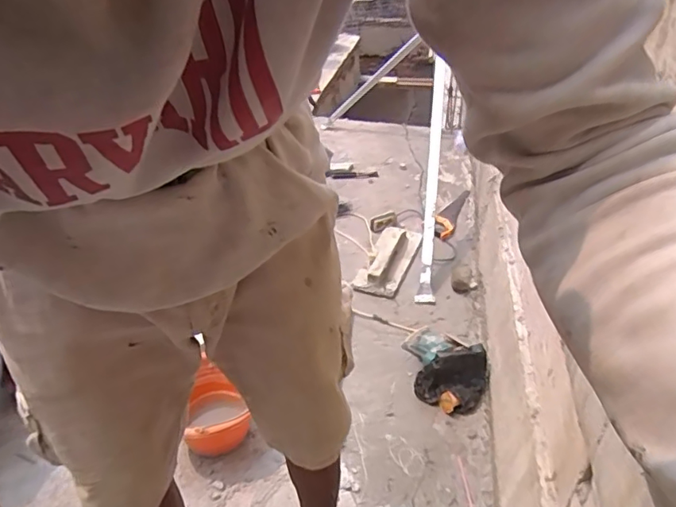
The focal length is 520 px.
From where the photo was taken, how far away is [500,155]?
28.4cm

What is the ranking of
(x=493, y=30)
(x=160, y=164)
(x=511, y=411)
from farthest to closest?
(x=511, y=411) → (x=160, y=164) → (x=493, y=30)

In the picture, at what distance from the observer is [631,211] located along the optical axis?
222 mm

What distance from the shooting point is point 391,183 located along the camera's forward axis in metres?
2.35

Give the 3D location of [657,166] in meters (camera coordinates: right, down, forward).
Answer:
(0.142, -0.039, 0.229)

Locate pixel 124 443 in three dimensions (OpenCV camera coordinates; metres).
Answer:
(-0.274, 0.244, 0.680)

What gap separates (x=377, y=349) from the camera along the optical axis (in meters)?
1.64

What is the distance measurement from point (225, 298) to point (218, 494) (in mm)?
839

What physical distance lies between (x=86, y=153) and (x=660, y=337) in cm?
26.2

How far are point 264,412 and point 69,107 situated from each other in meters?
0.64

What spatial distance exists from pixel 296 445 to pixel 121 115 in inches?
26.28

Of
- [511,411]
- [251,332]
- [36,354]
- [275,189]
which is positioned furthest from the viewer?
[511,411]

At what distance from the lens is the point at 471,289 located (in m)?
1.82

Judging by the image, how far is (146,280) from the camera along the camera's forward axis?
1.565 feet

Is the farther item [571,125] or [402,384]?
[402,384]

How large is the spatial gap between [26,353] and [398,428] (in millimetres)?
1016

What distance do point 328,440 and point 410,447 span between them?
0.63m

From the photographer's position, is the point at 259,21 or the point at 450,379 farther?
the point at 450,379

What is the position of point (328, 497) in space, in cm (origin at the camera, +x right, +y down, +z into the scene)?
(-1.7, 44.6, 96.0)

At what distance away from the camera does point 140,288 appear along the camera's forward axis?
0.48m

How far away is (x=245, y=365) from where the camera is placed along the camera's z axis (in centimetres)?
73.4

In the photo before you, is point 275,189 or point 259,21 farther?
point 275,189

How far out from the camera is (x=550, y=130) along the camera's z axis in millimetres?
243
